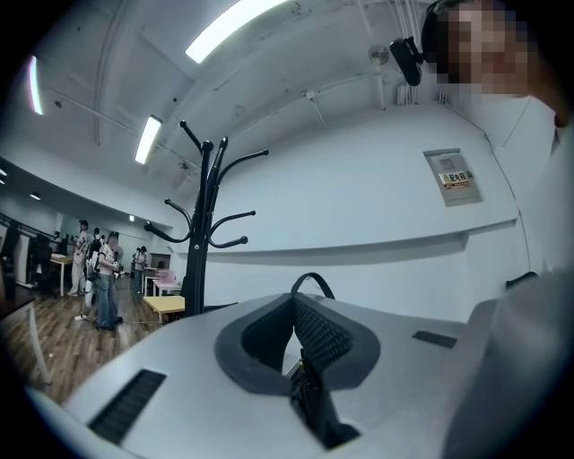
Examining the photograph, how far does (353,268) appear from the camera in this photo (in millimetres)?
1079

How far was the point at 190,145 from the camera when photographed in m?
1.902

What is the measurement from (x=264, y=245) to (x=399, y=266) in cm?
130.2

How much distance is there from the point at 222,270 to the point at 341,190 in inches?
76.09

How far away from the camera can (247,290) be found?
1569mm

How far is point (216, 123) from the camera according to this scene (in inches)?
65.26

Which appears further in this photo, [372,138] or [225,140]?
[372,138]

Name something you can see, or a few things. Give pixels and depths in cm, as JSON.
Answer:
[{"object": "wall", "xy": [360, 196], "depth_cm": 107.5}]

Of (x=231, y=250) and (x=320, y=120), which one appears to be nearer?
(x=320, y=120)

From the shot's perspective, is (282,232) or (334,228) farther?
(282,232)

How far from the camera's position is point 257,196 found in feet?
5.617

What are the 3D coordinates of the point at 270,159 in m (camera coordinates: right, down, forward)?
(-0.271, -0.977, 1.794)

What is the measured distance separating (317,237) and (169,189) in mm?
3849

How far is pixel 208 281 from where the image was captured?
6.691ft

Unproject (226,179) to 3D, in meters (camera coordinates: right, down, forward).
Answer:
(-1.156, -0.884, 2.283)

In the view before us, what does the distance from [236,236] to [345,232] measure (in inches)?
53.24

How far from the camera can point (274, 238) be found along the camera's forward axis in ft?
4.644

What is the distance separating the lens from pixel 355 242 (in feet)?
3.343
